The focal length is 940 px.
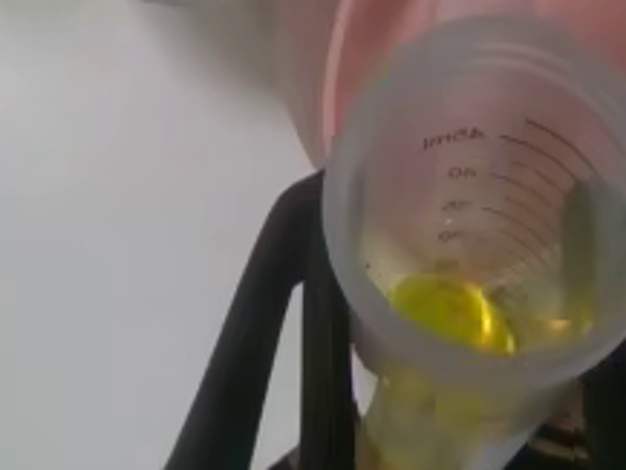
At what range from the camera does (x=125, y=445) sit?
331 millimetres

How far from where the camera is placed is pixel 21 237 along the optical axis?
265mm

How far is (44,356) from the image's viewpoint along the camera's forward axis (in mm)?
290

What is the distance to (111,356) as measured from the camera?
30.4 cm

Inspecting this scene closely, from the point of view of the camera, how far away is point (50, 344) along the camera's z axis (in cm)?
29.0

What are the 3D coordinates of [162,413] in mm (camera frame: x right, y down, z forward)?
(-52, 63, 332)

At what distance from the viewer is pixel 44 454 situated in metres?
0.313

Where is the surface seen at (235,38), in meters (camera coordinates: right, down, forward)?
(-0.021, -0.055, 0.264)

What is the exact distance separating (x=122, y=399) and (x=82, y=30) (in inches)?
5.18

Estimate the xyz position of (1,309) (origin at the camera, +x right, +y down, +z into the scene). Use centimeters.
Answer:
(-8.8, 2.2, 27.4)

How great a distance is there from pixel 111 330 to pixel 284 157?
0.077 meters

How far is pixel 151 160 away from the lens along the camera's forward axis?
27.3cm

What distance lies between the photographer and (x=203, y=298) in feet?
1.025

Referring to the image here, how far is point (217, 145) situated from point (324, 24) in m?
0.082

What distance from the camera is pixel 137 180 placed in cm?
27.3
